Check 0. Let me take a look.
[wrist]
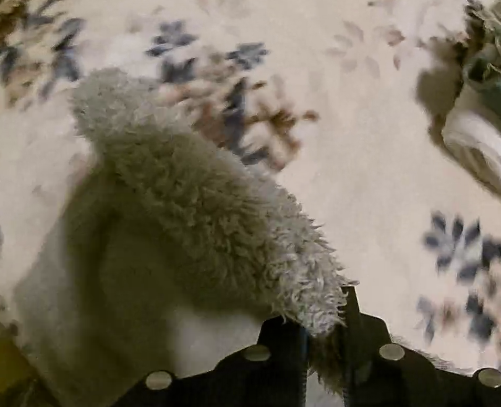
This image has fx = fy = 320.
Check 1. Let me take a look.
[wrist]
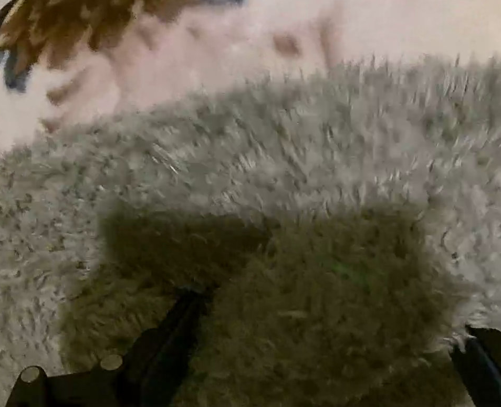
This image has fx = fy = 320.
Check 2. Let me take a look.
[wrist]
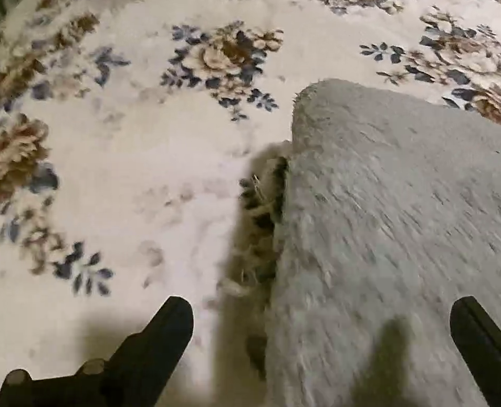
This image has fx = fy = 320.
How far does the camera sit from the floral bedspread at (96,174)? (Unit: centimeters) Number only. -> 36.9
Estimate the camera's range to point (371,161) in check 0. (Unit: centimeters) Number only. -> 29.6
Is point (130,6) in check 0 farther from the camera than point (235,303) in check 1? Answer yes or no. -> yes
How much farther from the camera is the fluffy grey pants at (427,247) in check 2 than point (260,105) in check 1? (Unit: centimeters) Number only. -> 3.1
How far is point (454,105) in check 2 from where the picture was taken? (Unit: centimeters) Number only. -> 40.3
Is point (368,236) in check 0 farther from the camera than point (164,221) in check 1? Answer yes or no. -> yes
